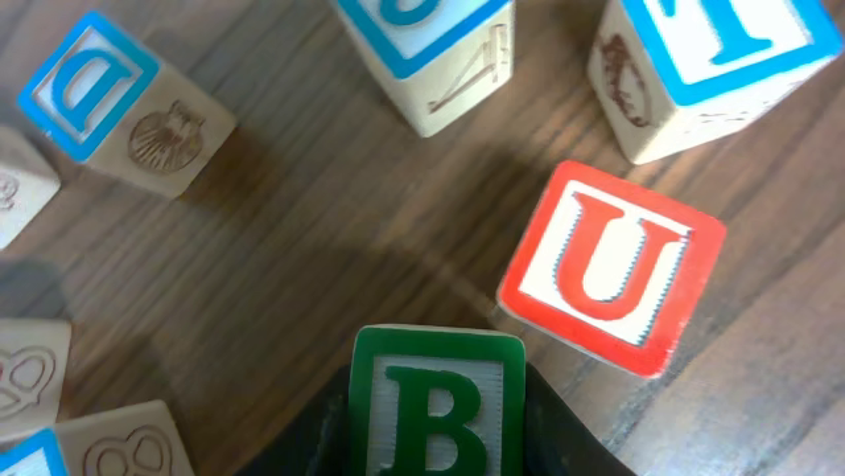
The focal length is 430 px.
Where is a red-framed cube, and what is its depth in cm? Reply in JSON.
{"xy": [609, 271], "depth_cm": 7.4}
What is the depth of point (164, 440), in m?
0.107
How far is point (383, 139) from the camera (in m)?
0.119
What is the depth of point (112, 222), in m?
0.129
